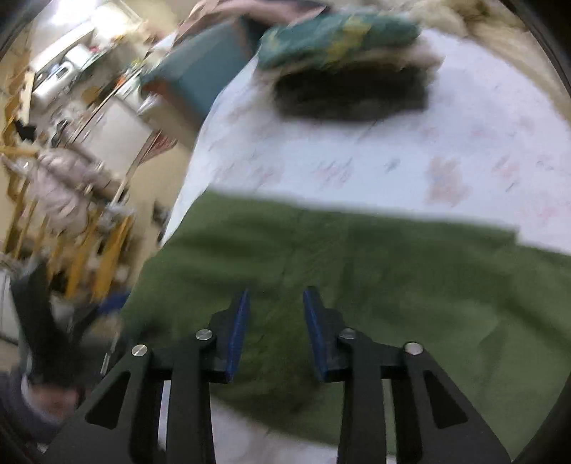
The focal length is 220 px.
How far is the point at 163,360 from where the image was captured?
0.066 m

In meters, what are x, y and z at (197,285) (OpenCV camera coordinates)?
(-0.078, 0.048, 0.207)

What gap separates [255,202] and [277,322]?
126 mm

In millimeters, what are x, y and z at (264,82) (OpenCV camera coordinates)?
(-22, -293, 343)

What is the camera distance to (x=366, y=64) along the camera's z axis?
9.57 inches

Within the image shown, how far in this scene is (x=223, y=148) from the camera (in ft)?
1.370

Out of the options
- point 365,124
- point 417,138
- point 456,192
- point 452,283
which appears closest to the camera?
point 452,283

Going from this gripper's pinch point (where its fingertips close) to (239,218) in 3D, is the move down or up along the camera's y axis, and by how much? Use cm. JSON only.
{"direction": "up", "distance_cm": 5.6}

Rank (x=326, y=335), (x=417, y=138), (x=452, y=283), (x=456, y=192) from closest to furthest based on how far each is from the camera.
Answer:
1. (x=326, y=335)
2. (x=452, y=283)
3. (x=456, y=192)
4. (x=417, y=138)

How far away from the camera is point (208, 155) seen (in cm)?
42.5

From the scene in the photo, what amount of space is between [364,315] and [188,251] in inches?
7.52

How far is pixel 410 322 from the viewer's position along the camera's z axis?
0.157 meters

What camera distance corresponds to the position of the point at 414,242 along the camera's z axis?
179 mm

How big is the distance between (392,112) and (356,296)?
0.306m

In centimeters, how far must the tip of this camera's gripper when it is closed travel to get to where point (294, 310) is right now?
6.1

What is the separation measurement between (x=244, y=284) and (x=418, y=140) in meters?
0.311

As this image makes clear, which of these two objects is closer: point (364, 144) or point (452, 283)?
point (452, 283)

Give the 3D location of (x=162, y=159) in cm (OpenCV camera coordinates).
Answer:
(-102.7, -70.3, 171.3)

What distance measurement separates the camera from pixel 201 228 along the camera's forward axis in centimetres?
23.8

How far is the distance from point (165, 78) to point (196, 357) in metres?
0.520

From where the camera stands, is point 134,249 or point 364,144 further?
point 134,249

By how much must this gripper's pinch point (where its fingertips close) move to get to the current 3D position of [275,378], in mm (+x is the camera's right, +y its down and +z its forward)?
(-1, 84, 30)

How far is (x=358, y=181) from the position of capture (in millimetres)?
267

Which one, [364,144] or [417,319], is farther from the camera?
[364,144]

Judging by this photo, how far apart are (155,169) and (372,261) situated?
2.023m

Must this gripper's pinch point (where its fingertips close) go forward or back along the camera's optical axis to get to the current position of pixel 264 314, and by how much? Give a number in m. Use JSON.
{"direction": "forward", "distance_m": 0.057}

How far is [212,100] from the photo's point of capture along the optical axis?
466 mm
